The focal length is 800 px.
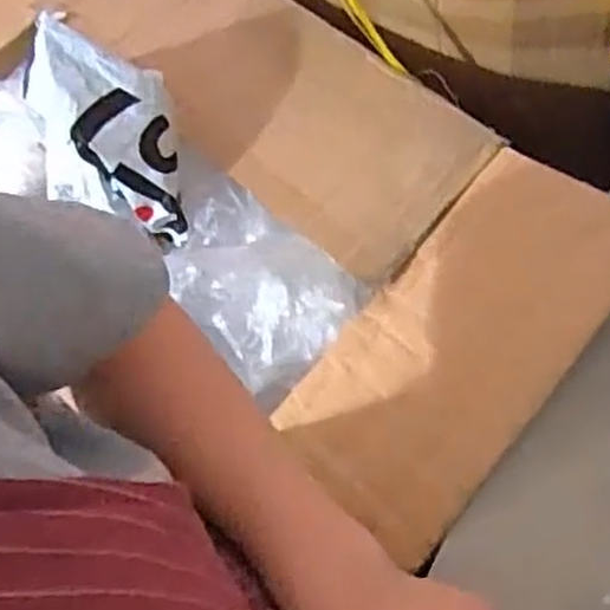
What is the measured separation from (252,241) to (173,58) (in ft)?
0.66

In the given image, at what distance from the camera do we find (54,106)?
0.66m

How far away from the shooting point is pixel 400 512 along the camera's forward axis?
53.2cm

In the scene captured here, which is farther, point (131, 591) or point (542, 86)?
point (542, 86)

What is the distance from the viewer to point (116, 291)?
36.3 centimetres

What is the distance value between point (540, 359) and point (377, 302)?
14.1 centimetres

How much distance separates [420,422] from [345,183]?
0.21 metres

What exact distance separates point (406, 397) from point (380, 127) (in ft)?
0.76

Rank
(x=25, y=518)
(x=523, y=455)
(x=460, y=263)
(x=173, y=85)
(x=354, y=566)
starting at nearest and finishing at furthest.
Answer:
(x=25, y=518) → (x=354, y=566) → (x=523, y=455) → (x=460, y=263) → (x=173, y=85)

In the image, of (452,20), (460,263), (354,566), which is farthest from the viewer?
(452,20)

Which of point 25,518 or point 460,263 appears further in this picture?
point 460,263

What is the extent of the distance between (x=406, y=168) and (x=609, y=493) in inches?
11.37

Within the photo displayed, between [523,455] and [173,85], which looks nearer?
[523,455]

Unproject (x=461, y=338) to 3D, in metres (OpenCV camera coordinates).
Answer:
(0.113, 0.023, 0.564)

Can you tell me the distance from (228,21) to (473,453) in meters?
0.46

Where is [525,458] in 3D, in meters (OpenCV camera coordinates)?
(0.145, 0.099, 0.523)

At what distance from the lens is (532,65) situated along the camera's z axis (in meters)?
0.69

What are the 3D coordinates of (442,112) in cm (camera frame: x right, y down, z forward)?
(11.6, -16.2, 65.0)

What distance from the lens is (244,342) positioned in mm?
684

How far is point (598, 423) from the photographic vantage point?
1.711 ft

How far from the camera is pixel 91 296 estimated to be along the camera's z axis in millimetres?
355

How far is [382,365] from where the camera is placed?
0.59 meters

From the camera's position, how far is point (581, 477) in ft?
1.68
